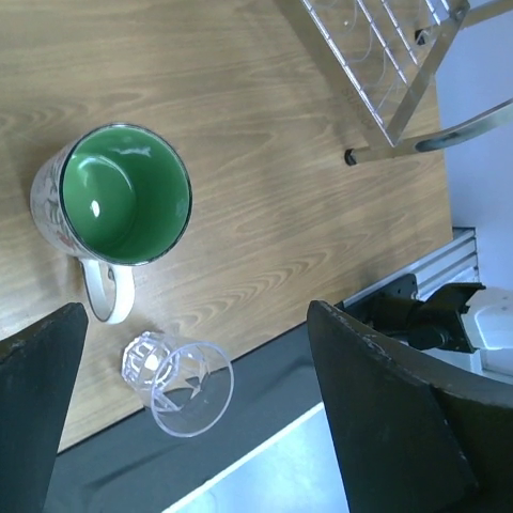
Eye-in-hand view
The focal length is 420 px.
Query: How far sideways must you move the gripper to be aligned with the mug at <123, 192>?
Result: left 6.9 cm
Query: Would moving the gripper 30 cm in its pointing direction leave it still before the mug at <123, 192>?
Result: no
